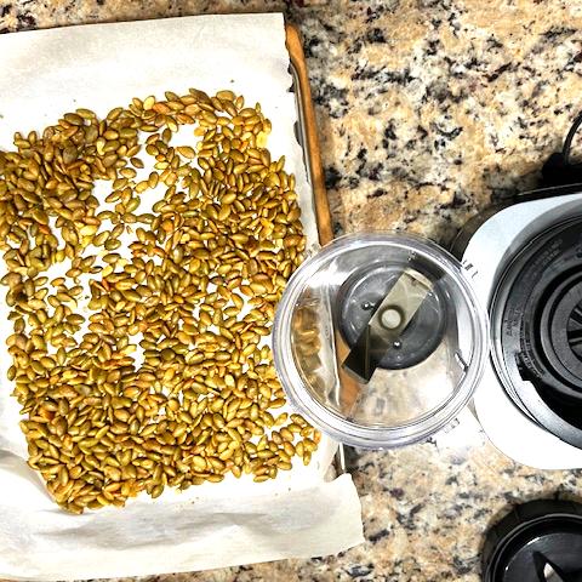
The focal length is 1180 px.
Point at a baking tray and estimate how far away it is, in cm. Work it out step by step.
Position in the image: (312, 158)
Endpoints: (294, 27), (344, 471)
Span in the image = sqrt((344 - 294)^2 + (471 - 27)^2) = 447 px
Actual span ≈ 23.9 cm
Depth = focal length * actual span / span in the image = 1180 * 23.9 / 447 = 63.1 cm
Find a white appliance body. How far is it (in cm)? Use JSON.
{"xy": [518, 235], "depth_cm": 59.4}
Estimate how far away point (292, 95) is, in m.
0.631
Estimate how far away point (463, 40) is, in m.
0.633
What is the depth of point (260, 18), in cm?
61.9
